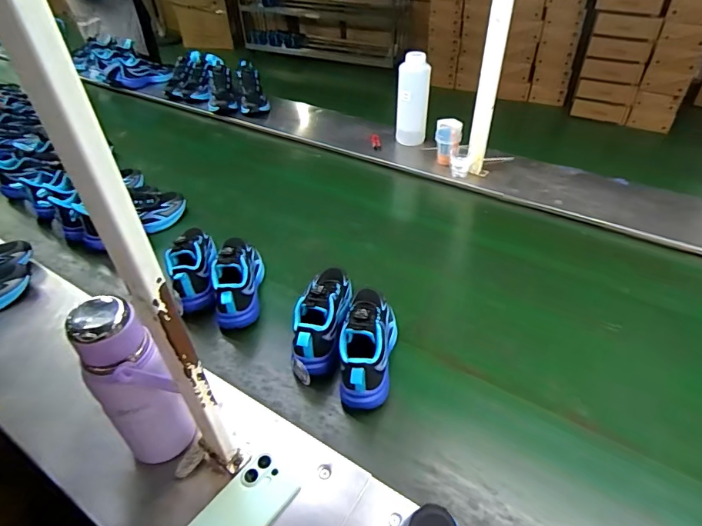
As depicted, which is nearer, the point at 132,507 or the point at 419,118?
the point at 132,507

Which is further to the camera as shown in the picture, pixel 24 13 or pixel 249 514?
pixel 249 514

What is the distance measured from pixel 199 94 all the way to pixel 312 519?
1570 mm

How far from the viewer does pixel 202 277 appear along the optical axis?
0.853 m

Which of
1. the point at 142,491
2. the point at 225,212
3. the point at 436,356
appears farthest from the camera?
the point at 225,212

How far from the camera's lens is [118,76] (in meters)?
1.821

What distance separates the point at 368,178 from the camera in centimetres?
135.7

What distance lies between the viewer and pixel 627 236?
105.5 cm

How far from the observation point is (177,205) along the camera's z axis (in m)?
1.111

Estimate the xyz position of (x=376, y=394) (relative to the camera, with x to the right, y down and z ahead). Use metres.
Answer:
(0.041, 0.202, 0.665)

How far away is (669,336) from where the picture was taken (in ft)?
3.357

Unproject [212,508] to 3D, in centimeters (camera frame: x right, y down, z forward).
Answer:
(-17.5, 31.3, 55.3)

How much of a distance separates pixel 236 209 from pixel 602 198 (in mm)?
963

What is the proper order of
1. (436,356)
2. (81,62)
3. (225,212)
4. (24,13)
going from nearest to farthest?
(24,13) < (436,356) < (225,212) < (81,62)

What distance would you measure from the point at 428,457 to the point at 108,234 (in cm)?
50.6

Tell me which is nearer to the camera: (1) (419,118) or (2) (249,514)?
(2) (249,514)

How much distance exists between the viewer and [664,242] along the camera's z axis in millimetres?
1009

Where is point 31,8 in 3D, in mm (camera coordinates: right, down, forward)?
(-181, -144, 251)

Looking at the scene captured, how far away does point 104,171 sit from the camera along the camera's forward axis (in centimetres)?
31.8

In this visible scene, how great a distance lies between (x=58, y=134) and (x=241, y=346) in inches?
22.21

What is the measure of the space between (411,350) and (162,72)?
1.720 m

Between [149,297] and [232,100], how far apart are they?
54.07 inches

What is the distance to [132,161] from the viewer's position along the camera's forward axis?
1355 mm
